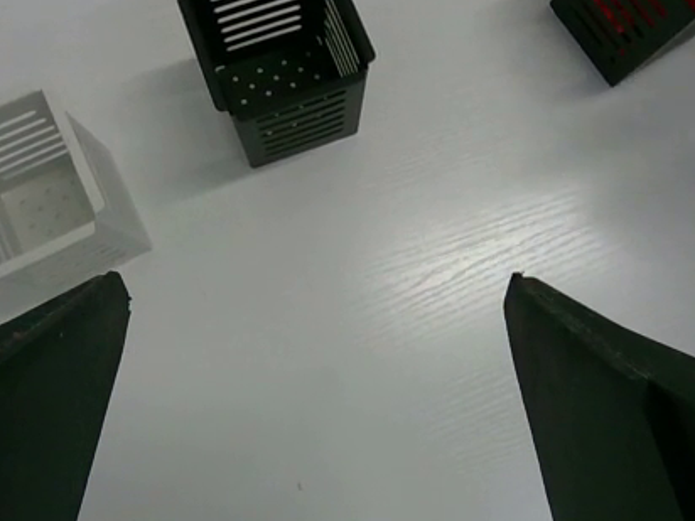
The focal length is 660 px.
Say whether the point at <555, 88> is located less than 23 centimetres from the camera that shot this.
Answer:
no
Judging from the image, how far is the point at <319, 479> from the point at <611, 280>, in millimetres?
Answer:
About 222 millimetres.
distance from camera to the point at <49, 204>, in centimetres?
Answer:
I'd estimate 41.7 centimetres.
